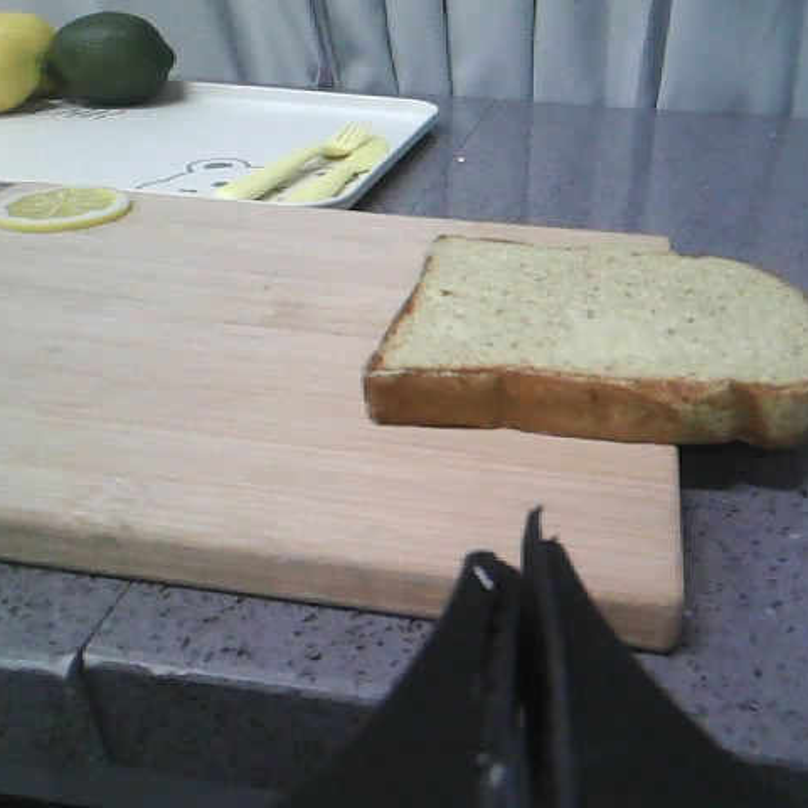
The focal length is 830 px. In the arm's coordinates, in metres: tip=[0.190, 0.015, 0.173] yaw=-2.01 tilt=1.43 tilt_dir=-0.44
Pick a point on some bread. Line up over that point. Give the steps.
Bread: pixel (600, 339)
Going straight down, the gripper lands: below the image
Gap right in the image ≈ 0.028 m
Gap up in the image ≈ 0.148 m
Image right, in the arm's axes = (cos(yaw), sin(yaw)) = (cos(-2.01), sin(-2.01)) = (-0.425, -0.905)
Image up, in the arm's axes = (-sin(yaw), cos(yaw)) = (0.905, -0.425)
Move = gap right * image right + gap up * image up = 0.028 * (-0.425, -0.905) + 0.148 * (0.905, -0.425) = (0.122, -0.088) m
Goal = tip + move = (0.190, 0.015) + (0.122, -0.088) = (0.312, -0.073) m
Length of the move = sqrt(0.122^2 + (-0.088)^2) = 0.150 m
Lined up before the move (within 0.02 m)? 0.150 >= 0.02, so no
